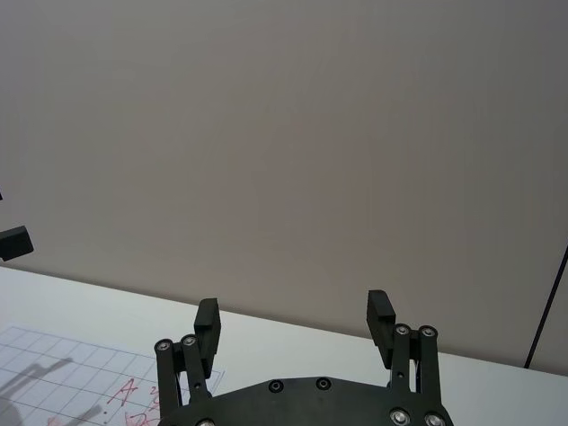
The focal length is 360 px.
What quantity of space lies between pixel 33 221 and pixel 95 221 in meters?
0.131

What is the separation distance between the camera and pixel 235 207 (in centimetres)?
42.7

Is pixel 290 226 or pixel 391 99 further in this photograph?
pixel 290 226

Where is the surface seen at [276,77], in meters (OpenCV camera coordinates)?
(-0.008, -0.135, 0.354)

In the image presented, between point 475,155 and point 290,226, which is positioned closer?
point 475,155

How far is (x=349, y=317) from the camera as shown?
433 millimetres

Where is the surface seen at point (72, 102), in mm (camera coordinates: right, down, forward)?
(-268, -139, 445)

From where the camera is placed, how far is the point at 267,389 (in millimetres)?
99

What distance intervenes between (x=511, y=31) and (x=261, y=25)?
214 millimetres

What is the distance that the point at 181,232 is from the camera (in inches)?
18.46

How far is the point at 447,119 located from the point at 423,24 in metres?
0.083

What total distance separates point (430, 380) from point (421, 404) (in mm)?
32

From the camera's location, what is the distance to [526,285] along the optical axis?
13.76 inches

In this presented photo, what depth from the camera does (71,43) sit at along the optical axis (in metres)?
0.413

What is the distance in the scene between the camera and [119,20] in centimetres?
38.5

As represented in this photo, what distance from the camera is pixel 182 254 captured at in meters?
0.482

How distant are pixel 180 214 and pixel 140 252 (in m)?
0.101

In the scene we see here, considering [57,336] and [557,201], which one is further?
[57,336]

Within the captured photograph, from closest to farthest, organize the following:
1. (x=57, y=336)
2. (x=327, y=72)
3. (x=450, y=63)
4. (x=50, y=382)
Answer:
(x=450, y=63), (x=327, y=72), (x=50, y=382), (x=57, y=336)

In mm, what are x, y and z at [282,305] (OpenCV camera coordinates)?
(-2, 120, 460)

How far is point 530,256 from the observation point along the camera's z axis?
338 mm

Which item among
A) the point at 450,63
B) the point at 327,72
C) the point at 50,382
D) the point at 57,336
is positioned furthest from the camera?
the point at 57,336

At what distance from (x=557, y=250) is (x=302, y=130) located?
269mm
